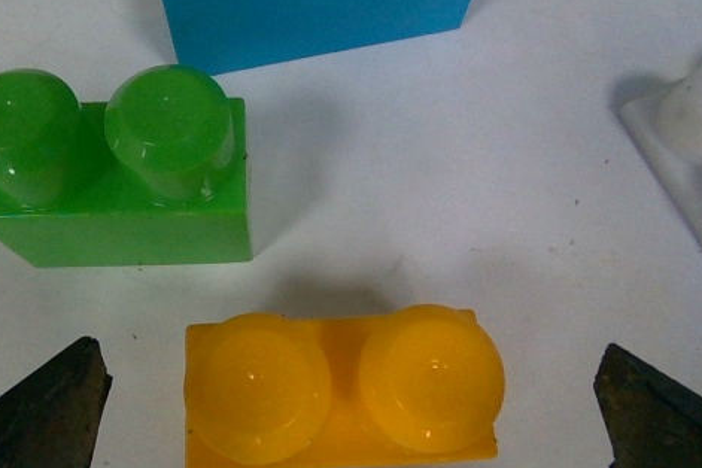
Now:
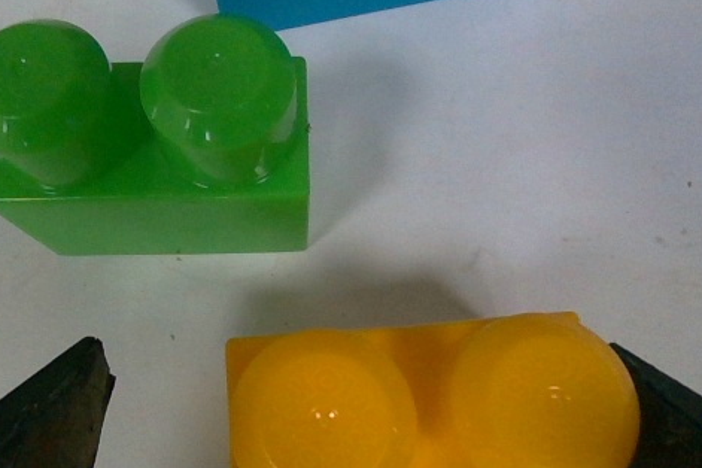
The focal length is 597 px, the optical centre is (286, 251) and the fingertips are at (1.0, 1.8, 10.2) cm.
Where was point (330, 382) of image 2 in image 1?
[263, 352]
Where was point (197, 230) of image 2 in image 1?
[155, 243]
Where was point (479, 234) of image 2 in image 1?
[400, 246]
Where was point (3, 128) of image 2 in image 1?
out of view
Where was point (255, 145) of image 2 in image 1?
[199, 171]
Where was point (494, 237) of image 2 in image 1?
[413, 248]
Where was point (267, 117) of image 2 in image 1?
[208, 147]
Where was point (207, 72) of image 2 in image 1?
[158, 112]
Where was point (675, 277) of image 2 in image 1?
[564, 281]
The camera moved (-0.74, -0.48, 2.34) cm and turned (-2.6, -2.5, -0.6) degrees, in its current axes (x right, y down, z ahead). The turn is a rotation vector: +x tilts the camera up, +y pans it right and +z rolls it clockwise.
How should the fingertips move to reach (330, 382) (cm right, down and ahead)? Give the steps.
In image 1: (263, 352)
Lens distortion: small
Corrected for the turn = (263, 352) rotated by (2.6, 2.5, 0.6) degrees = (288, 324)
Shift in y = 324 - 382 = -58 px
Pixels from centre = 324 - 251 = 73 px
Depth = (focal length * move down - pixels from centre * move ahead) / shift = (597 * (-0.48) - 73 * 2.34) / (-58) = (-286.56 - 170.82) / (-58) = -457.38 / (-58) = 7.9 cm
Right of the camera = (x - centre x) * depth / focal length = (330 - 286) * 7.9 / 597 = 0.6 cm
Down from the camera = (y - centre y) * depth / focal length = (382 - 251) * 7.9 / 597 = 1.7 cm
Offset = (right, down, depth) - fingertips = (0.6, 1.7, 7.9) - (1.0, 1.8, 10.2) = (-0.4, -0.1, -2.3) cm
If I closed now, would that point be between the fingertips? maybe
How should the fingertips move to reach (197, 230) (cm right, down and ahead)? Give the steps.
In image 1: (155, 243)
Lens distortion: small
Corrected for the turn = (155, 243) rotated by (2.6, 2.5, 0.6) degrees = (182, 215)
Shift in x = 182 - 197 = -15 px
Pixels from centre = 182 - 286 = -104 px
Depth = (focal length * move right - pixels from centre * move ahead) / shift = (597 * (-0.74) - (-104) * 2.34) / (-15) = (-441.78 - (-243.36)) / (-15) = -198.42 / (-15) = 13.2 cm
Right of the camera = (x - centre x) * depth / focal length = (197 - 286) * 13.2 / 597 = -2.0 cm
Down from the camera = (y - centre y) * depth / focal length = (230 - 251) * 13.2 / 597 = -0.5 cm
Offset = (right, down, depth) - fingertips = (-2.0, -0.5, 13.2) - (1.0, 1.8, 10.2) = (-3.0, -2.3, 3.0) cm
If I closed now, would that point be between the fingertips? no
